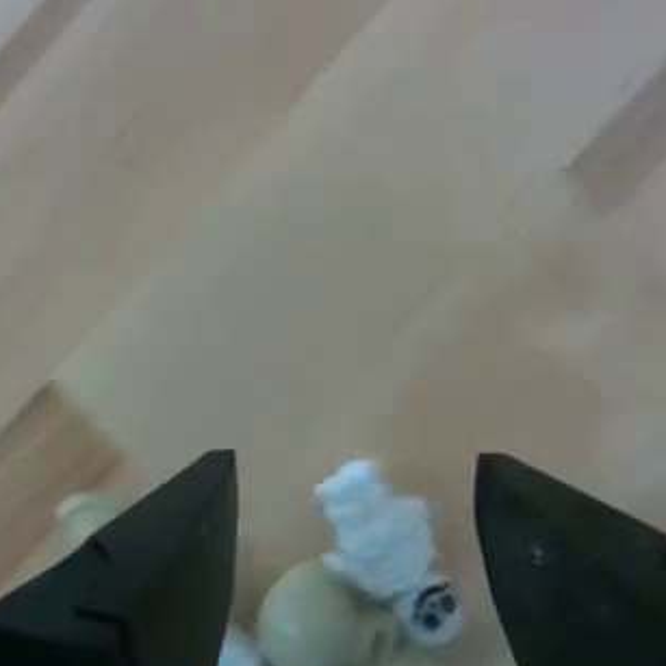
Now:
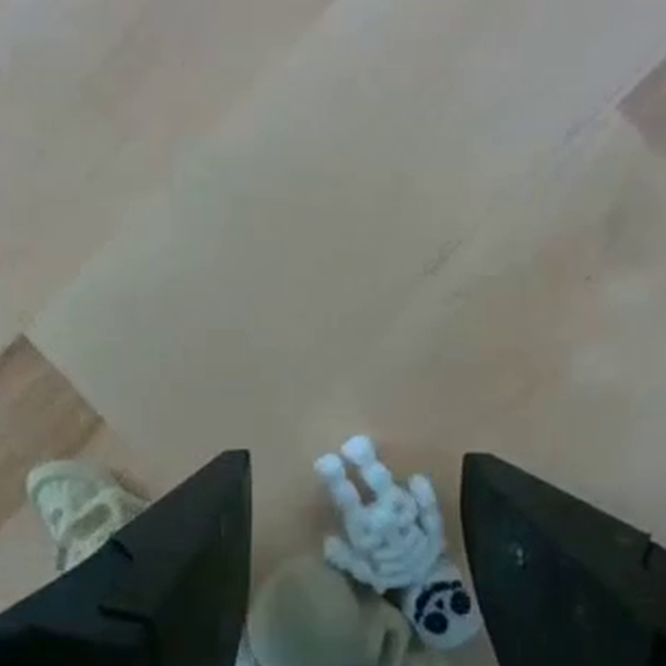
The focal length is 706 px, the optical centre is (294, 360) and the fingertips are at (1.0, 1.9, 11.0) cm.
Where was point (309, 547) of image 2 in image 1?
[310, 558]
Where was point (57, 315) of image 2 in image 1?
[80, 364]
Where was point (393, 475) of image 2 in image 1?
[389, 494]
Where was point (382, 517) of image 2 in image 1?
[380, 531]
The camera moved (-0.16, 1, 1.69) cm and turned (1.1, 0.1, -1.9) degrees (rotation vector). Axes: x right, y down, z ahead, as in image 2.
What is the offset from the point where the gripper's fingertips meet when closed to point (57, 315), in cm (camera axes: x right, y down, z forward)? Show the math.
Same point in image 1: (80, 364)
Lens distortion: small
Without the rotation = (80, 364) rotated by (-1.1, -0.1, 1.9) degrees = (78, 370)
Shift in y = 370 − 315 = 55 px
Pixels from centre = 370 − 360 = 10 px
Depth = (focal length × move down − pixels from centre × move ahead) / shift = (706 × 1 − 10 × 1.69) / 55 = (706 − 16.9) / 55 = 689.1 / 55 = 12.5 cm
Right of the camera = (x − centre x) × depth / focal length = (57 − 294) × 12.5 / 706 = -4.2 cm
Down from the camera = (y − centre y) × depth / focal length = (315 − 360) × 12.5 / 706 = -0.8 cm
Offset = (right, down, depth) − fingertips = (-4.2, -0.8, 12.5) − (1.0, 1.9, 11.0) = (-5.2, -2.7, 1.5) cm
If I closed now, would that point be between the fingertips? no
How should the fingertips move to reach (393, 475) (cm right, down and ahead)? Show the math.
Same point in image 1: (389, 494)
Lens distortion: small
Without the rotation = (389, 494) rotated by (-1.1, -0.1, 1.9) degrees = (383, 511)
Shift in y = 511 − 475 = 36 px
Pixels from centre = 511 − 360 = 151 px
Depth = (focal length × move down − pixels from centre × move ahead) / shift = (706 × 1 − 151 × 1.69) / 36 = (706 − 255.19) / 36 = 450.81 / 36 = 12.5 cm
Right of the camera = (x − centre x) × depth / focal length = (393 − 294) × 12.5 / 706 = 1.8 cm
Down from the camera = (y − centre y) × depth / focal length = (475 − 360) × 12.5 / 706 = 2.0 cm
Offset = (right, down, depth) − fingertips = (1.8, 2.0, 12.5) − (1.0, 1.9, 11.0) = (0.8, 0.1, 1.5) cm
If I closed now, would that point be between the fingertips? maybe
